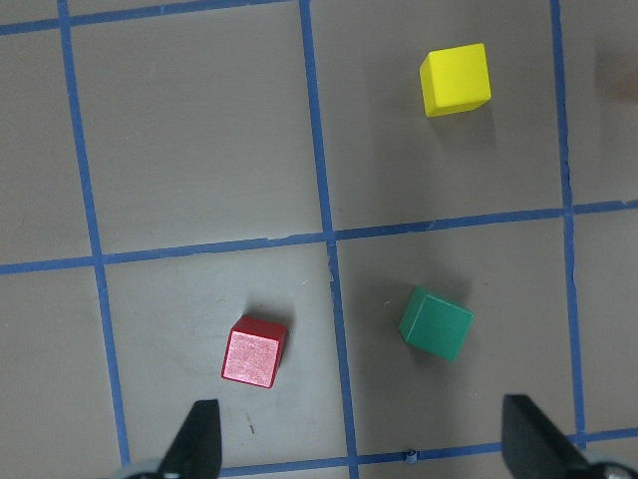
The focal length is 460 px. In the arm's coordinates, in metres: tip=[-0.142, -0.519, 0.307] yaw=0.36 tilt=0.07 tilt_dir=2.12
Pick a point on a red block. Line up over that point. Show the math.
Red block: pixel (255, 339)
Spot straight below the gripper: (340, 282)
Offset right in the image ≈ -0.080 m
Offset up in the image ≈ -0.045 m
Image right, in the arm's axes = (cos(yaw), sin(yaw)) = (cos(0.36), sin(0.36)) = (0.936, 0.352)
Image up, in the arm's axes = (-sin(yaw), cos(yaw)) = (-0.352, 0.936)
Move = offset right × image right + offset up × image up = -0.080 × (0.936, 0.352) + (-0.045) × (-0.352, 0.936) = (-0.059, -0.070) m
New position = tip + move = (-0.142, -0.519) + (-0.059, -0.070) = (-0.201, -0.589) m
Distance to move = √((-0.059)² + (-0.070)²) = 0.092 m
Lined up already (within 0.02 m)? 0.092 ≥ 0.02, so no
